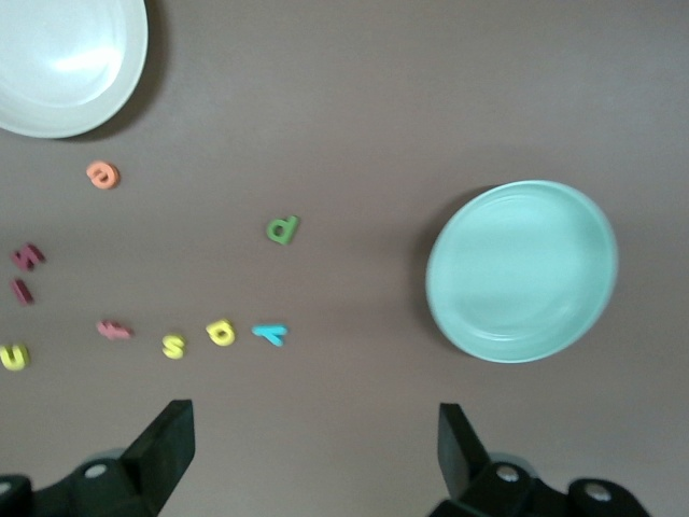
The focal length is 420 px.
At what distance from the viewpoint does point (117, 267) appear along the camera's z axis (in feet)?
1.451

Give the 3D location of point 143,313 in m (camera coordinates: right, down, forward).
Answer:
(-0.224, 0.059, 0.456)

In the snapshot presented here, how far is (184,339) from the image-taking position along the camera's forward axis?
1.522ft

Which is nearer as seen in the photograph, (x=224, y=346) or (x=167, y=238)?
(x=167, y=238)

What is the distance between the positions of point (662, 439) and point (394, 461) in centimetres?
33.8

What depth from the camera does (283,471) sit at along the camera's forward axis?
0.512 meters

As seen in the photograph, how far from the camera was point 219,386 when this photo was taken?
0.481 m

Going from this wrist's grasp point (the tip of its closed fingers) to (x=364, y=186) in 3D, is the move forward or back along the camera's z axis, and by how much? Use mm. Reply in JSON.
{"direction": "forward", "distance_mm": 267}

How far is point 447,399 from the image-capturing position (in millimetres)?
494

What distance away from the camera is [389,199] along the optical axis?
434mm

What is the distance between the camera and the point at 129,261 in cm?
44.1

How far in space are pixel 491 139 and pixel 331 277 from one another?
8.63 inches

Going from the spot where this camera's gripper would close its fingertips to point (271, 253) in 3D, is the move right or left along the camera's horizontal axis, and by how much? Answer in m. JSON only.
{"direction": "left", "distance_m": 0.069}

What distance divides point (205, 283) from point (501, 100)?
36.1cm

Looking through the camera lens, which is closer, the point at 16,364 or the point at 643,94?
the point at 643,94

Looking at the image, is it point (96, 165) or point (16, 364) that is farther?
point (16, 364)

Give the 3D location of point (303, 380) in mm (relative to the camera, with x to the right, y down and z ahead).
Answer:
(-51, 140, 483)

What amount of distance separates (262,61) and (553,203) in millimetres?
325

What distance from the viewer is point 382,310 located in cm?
46.4

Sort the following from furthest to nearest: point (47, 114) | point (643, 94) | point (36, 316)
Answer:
point (36, 316) → point (643, 94) → point (47, 114)

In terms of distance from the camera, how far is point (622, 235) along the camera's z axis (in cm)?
45.3

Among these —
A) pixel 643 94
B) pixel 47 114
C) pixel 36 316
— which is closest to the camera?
pixel 47 114

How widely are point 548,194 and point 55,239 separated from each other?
0.514 m

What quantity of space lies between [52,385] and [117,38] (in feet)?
1.250

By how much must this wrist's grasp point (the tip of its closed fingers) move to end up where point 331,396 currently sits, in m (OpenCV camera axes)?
(-0.008, 0.101, 0.325)

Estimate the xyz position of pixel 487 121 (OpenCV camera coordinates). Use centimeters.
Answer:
(14.1, -14.0, 41.9)

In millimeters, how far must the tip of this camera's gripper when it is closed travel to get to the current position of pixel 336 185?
299
